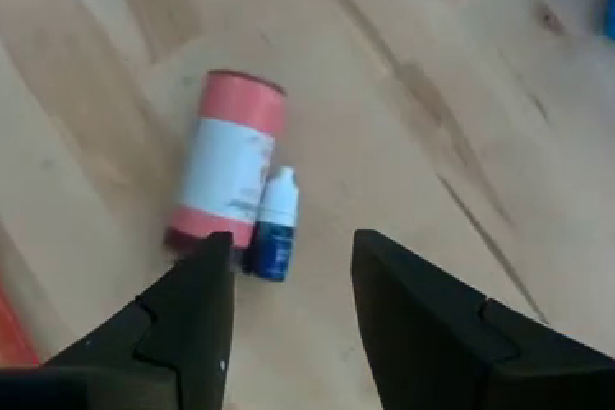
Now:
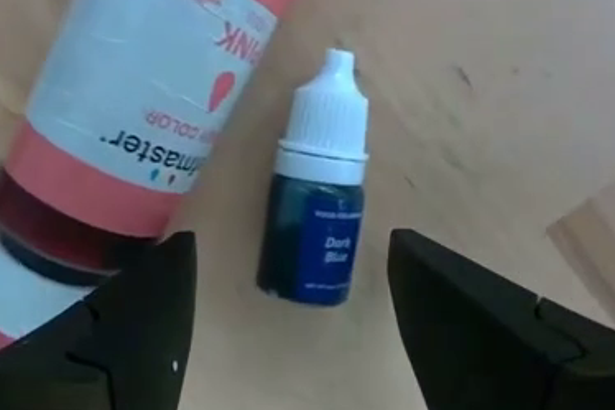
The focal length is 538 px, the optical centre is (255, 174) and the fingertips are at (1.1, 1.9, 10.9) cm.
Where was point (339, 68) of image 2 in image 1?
[286, 174]
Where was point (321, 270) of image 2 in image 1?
[275, 264]
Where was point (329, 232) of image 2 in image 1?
[278, 246]
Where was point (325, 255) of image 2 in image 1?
[276, 257]
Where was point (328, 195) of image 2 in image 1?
[279, 229]
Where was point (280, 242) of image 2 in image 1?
[256, 250]
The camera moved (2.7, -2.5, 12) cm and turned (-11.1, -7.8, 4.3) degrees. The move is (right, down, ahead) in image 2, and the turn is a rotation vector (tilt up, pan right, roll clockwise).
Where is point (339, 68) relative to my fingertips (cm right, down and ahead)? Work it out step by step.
Match in image 1: (286, 174)
Lens distortion: small
Corrected for the turn = (286, 174) rotated by (11.1, 7.8, -4.3) degrees = (358, 62)
Shift in x = 358 - 339 = 19 px
Pixels from centre = 358 - 255 = 103 px
Depth = (focal length · move right - pixels from centre · move ahead) / shift = (538 · 2.7 - 103 · 12) / 19 = (1452.6 - 1236) / 19 = 216.6 / 19 = 11.4 cm
Right of the camera = (x - centre x) · depth / focal length = (339 - 255) · 11.4 / 538 = 1.8 cm
Down from the camera = (y - centre y) · depth / focal length = (68 - 174) · 11.4 / 538 = -2.2 cm
From the fingertips = (right, down, depth) - fingertips = (1.8, -2.2, 11.4) - (1.1, 1.9, 10.9) = (0.7, -4.1, 0.5) cm
Would closing now pinch that exact spot? no
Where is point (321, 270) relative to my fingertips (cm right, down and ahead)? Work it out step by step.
Match in image 1: (275, 264)
Lens distortion: small
Corrected for the turn = (275, 264) rotated by (11.1, 7.8, -4.3) degrees = (351, 155)
Shift in y = 155 - 270 = -115 px
Pixels from centre = 155 - 174 = -19 px
Depth = (focal length · move down - pixels from centre · move ahead) / shift = (538 · (-2.5) - (-19) · 12) / (-115) = (-1345 - (-228)) / (-115) = -1117 / (-115) = 9.7 cm
Right of the camera = (x - centre x) · depth / focal length = (321 - 255) · 9.7 / 538 = 1.2 cm
Down from the camera = (y - centre y) · depth / focal length = (270 - 174) · 9.7 / 538 = 1.7 cm
From the fingertips = (right, down, depth) - fingertips = (1.2, 1.7, 9.7) - (1.1, 1.9, 10.9) = (0.1, -0.2, -1.2) cm
Would closing now pinch that exact spot? yes
